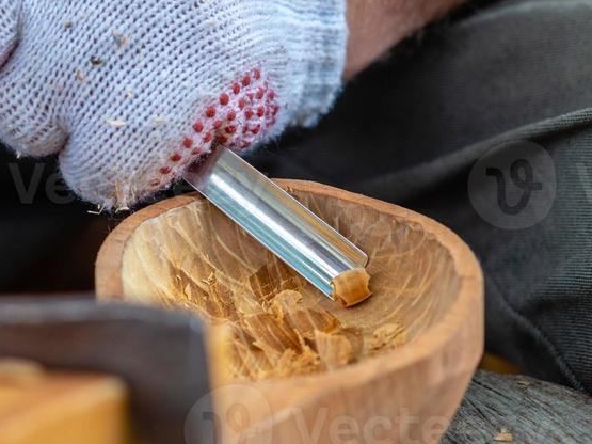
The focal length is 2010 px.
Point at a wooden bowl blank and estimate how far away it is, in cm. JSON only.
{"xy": [312, 347], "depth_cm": 52.4}
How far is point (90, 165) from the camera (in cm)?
52.8
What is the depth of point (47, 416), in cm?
38.2
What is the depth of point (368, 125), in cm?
68.4
